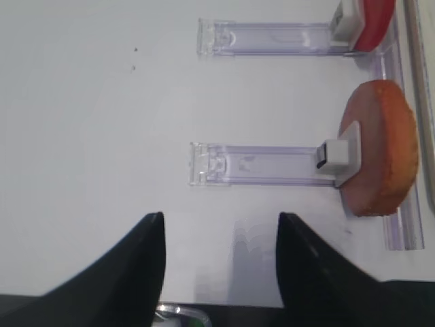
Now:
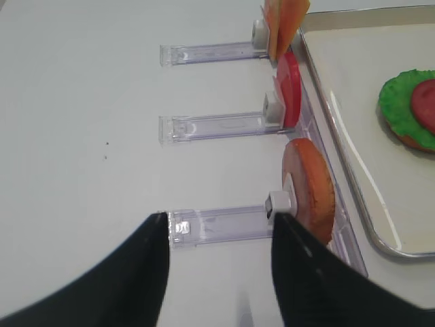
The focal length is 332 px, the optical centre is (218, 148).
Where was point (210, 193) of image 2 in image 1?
[252, 125]
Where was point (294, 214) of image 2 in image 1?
[352, 174]
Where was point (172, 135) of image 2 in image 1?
[213, 46]
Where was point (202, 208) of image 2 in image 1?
[242, 143]
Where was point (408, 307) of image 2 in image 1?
on the gripper
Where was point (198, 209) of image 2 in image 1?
[237, 144]
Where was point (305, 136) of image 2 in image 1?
[379, 63]
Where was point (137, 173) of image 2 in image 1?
[170, 91]
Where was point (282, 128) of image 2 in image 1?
[351, 50]
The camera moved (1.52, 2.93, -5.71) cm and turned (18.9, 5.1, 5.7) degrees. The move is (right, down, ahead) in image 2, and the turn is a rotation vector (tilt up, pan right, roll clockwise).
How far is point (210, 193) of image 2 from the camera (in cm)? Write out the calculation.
Same point in image 1: (252, 125)
Lens distortion: small
With the camera's turn undone = (252, 125) rotated by (-18.9, -5.1, -5.7) degrees = (226, 234)
Parallax in y = 234 - 193 = 41 px
Pixels from centre = 234 - 148 = 86 px
Depth = (focal length × move down - pixels from centre × move ahead) / parallax = (332 × 2.93 - 86 × (-5.71)) / 41 = (972.76 - (-491.06)) / 41 = 1463.82 / 41 = 35.7 cm
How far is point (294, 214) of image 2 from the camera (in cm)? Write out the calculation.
Same point in image 1: (352, 174)
Lens distortion: small
With the camera's turn undone = (352, 174) rotated by (-18.9, -5.1, -5.7) degrees = (335, 275)
Parallax in y = 275 - 214 = 61 px
Pixels from centre = 275 - 148 = 127 px
Depth = (focal length × move down - pixels from centre × move ahead) / parallax = (332 × 2.93 - 127 × (-5.71)) / 61 = (972.76 - (-725.17)) / 61 = 1697.93 / 61 = 27.8 cm
